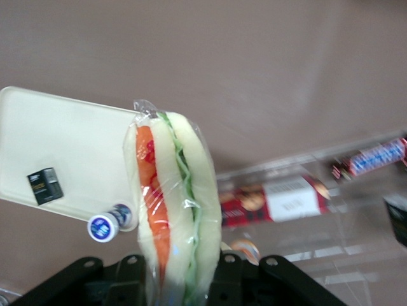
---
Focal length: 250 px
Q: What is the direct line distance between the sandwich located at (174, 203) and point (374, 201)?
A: 492 mm
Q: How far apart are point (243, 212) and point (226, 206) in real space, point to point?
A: 29 mm
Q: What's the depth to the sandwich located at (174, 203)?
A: 126 mm
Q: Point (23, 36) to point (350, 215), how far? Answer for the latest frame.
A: 804 mm
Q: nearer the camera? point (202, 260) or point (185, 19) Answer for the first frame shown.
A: point (202, 260)
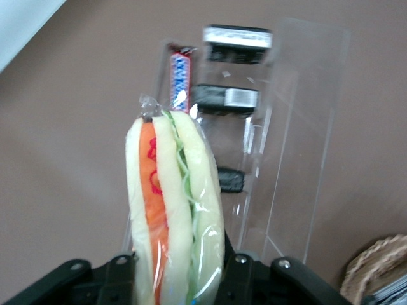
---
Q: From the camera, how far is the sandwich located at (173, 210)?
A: 124 mm
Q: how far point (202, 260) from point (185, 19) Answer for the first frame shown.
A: 502 mm
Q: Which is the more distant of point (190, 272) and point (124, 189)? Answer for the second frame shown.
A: point (124, 189)
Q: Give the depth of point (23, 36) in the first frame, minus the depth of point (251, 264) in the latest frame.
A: 447 mm
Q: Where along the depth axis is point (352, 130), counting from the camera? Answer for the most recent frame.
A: 421 mm
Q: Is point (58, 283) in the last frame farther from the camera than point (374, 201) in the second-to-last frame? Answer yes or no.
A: no
